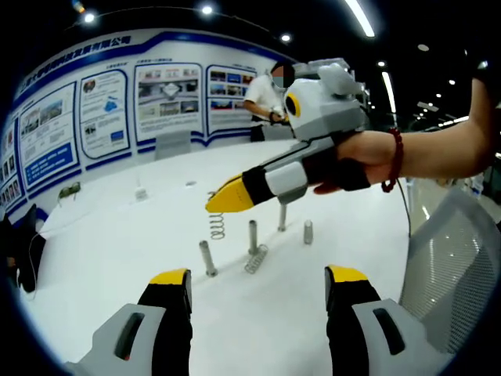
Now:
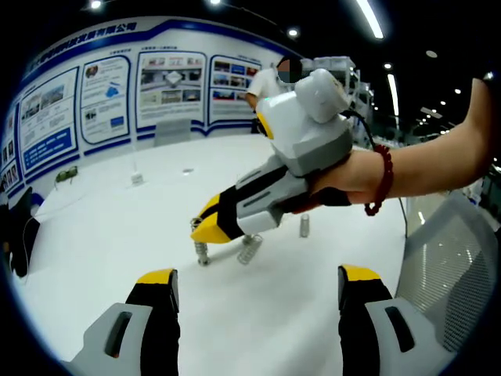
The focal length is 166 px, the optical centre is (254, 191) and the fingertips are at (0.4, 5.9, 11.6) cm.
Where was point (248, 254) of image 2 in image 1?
[255, 264]
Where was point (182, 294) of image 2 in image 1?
[194, 296]
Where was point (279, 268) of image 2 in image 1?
[285, 275]
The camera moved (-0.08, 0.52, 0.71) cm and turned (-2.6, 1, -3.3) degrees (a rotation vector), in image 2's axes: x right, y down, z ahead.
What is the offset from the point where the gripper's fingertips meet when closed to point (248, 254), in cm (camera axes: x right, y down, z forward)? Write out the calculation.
In image 1: (255, 264)
Lens distortion: small
Without the rotation = (255, 264) rotated by (2.6, -1, 3.3) degrees = (248, 255)
Disparity in y = 255 − 254 = 1 px, too small to triangulate
Estimated depth ≈ 22.2 cm
Right of the camera ≈ -0.9 cm
Down from the camera ≈ 8.9 cm
Offset = (right, down, depth) − fingertips = (-0.9, 8.9, 22.2) − (0.4, 5.9, 11.6) = (-1.3, 3.0, 10.6) cm
Between the fingers? no
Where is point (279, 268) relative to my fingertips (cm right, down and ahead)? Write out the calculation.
In image 1: (285, 275)
Lens distortion: small
Without the rotation = (285, 275) rotated by (2.6, -1, 3.3) degrees = (277, 267)
Disparity in x = 277 − 279 = -2 px, too small to triangulate
Estimated depth ≈ 20.6 cm
Right of the camera ≈ 3.4 cm
Down from the camera ≈ 10.3 cm
Offset = (right, down, depth) − fingertips = (3.4, 10.3, 20.6) − (0.4, 5.9, 11.6) = (3.0, 4.4, 9.0) cm
Between the fingers? no
